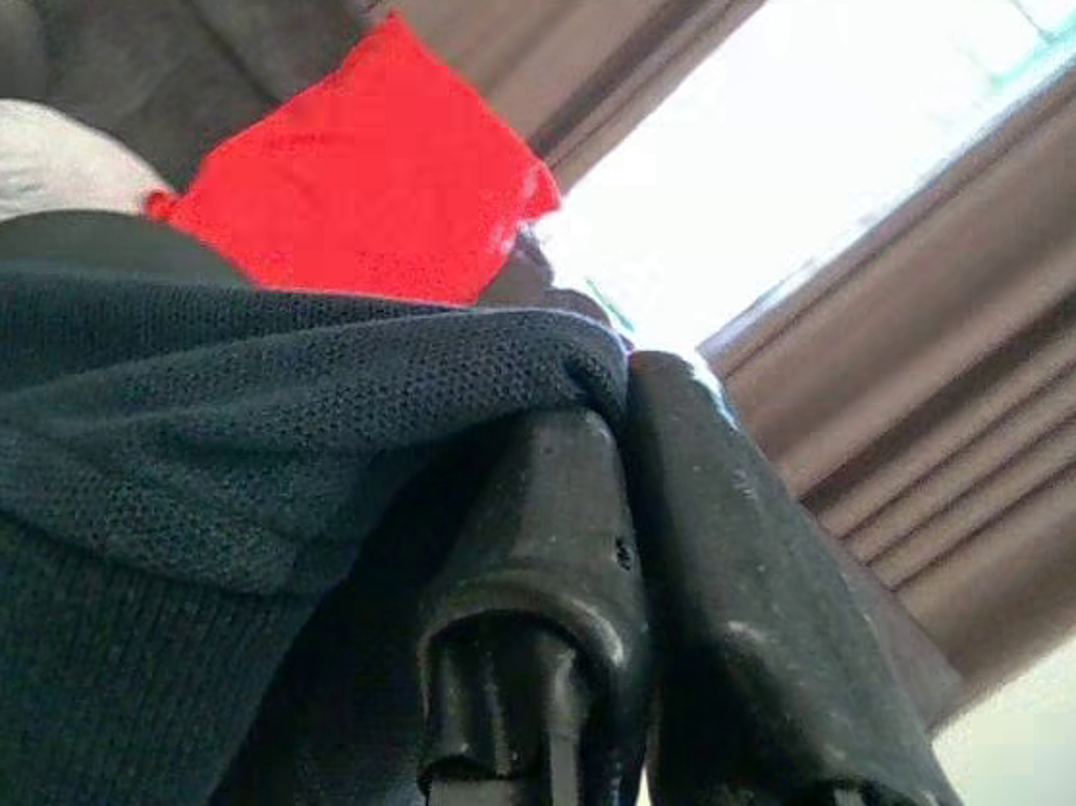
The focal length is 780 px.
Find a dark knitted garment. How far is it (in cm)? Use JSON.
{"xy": [124, 477], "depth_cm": 7.7}
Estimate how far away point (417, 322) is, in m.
0.081
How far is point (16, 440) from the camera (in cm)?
8.5
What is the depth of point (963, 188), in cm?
126.2
